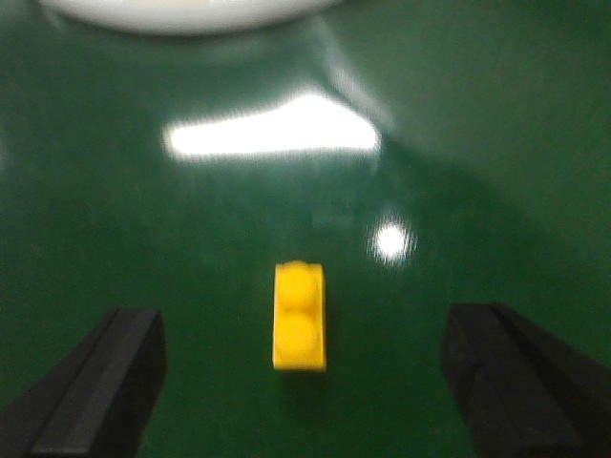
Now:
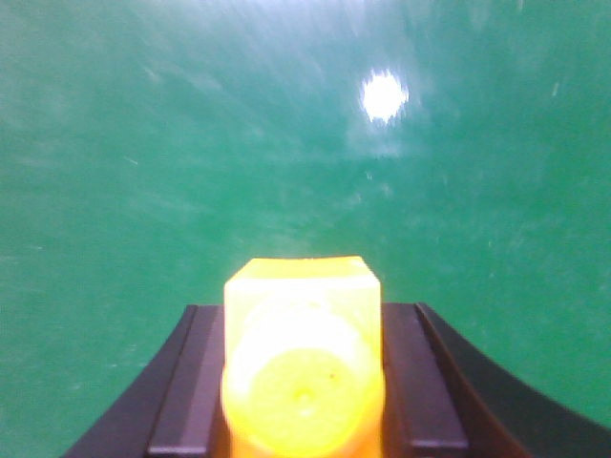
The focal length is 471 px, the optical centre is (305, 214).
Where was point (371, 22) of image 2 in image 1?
[330, 172]
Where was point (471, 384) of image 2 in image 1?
on the gripper
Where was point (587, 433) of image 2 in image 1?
on the gripper
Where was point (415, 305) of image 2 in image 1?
on the gripper
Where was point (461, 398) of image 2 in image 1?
on the gripper
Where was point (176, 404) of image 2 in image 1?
on the gripper
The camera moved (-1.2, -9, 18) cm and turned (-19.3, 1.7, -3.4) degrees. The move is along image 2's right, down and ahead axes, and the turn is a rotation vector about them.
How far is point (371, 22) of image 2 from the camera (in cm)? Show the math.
Same point in image 1: (330, 172)
Lens distortion: small
With the camera's turn undone = (330, 172) rotated by (19.3, -1.7, 3.4) degrees = (325, 2)
Shift in x = 325 - 371 = -46 px
Pixels from centre = 325 - 305 = 20 px
Depth = (focal length * move right - pixels from centre * move ahead) / shift = (471 * (-1.2) - 20 * 18) / (-46) = (-565.2 - 360) / (-46) = -925.2 / (-46) = 20.1 cm
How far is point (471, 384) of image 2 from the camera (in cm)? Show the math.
Same point in image 1: it moves with the camera, so can't triangulate
Depth: about 8.3 cm
